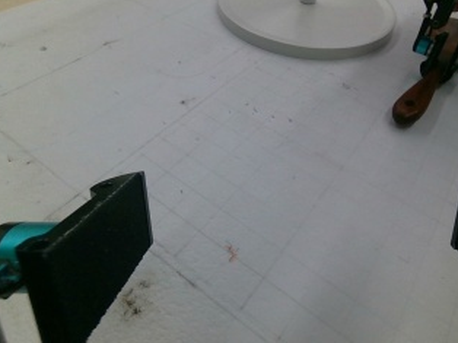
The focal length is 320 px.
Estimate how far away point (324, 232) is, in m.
0.197
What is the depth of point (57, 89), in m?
0.260
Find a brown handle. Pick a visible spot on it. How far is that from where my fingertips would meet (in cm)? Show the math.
Where the fingertips would meet: pixel (296, 188), depth ~ 11.4 cm
Brown handle: pixel (410, 105), depth ~ 26.6 cm
Ahead = object depth - fingertip depth = 26.6 - 11.4 = 15.2 cm
Right of the fingertips ~ 10.9 cm
Down from the fingertips ~ -6.0 cm
Straight-line distance = sqrt(ahead**2 + right**2 + down**2) = sqrt(15.2**2 + 10.9**2 + (-6.0)**2) = 19.6 cm
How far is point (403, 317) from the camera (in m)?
0.168
